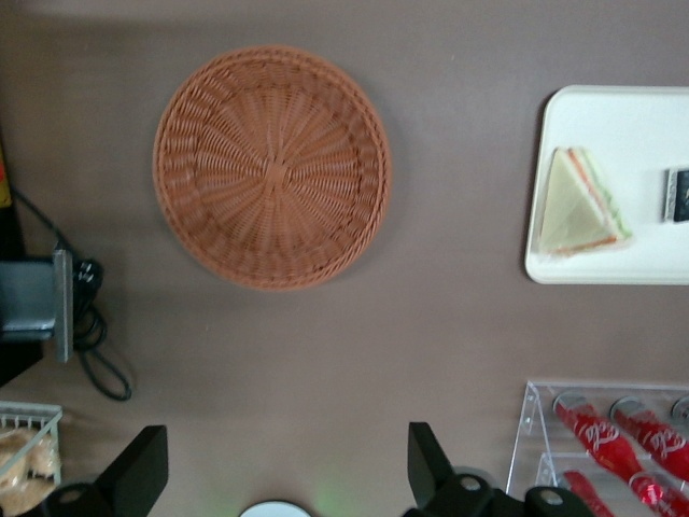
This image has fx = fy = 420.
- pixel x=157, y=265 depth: 0.598 metres
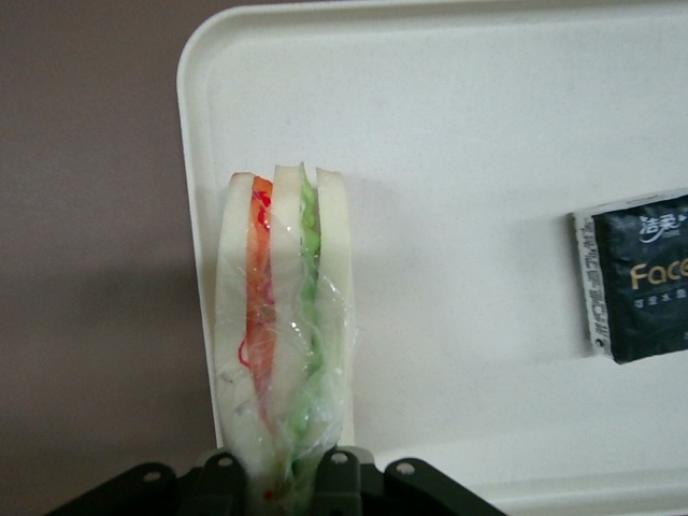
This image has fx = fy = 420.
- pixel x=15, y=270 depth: 0.209 metres
